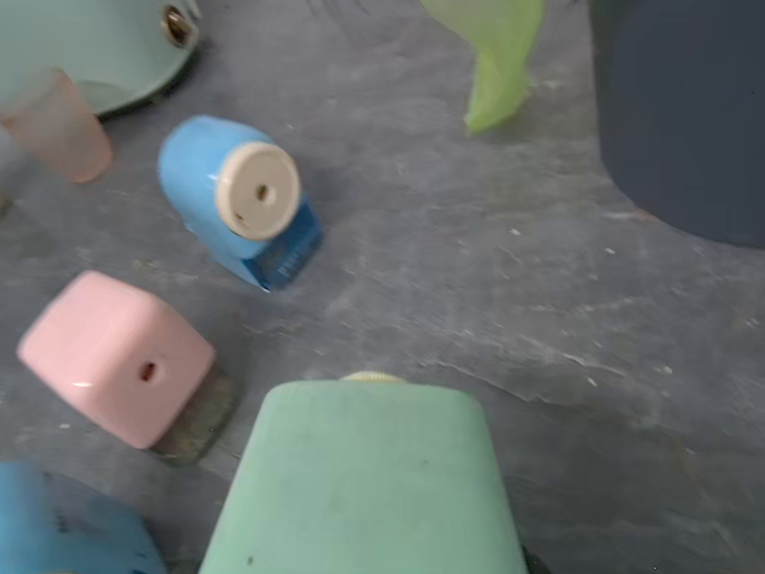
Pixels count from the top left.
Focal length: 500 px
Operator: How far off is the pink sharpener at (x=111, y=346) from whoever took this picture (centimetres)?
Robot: around 20.8 cm
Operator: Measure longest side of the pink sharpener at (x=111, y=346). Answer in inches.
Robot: around 3.8 in
